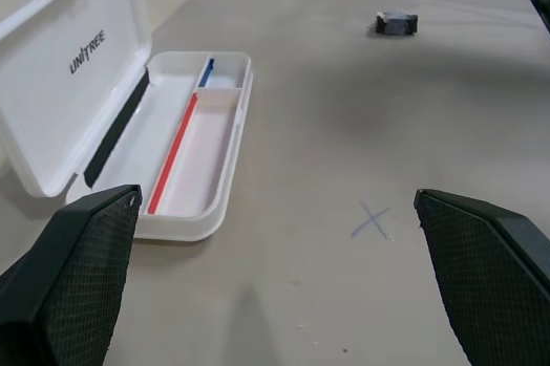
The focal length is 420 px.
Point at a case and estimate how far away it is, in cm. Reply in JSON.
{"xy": [76, 103], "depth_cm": 23.4}
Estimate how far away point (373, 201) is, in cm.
23.0
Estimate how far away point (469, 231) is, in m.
0.081
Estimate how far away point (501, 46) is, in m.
0.368
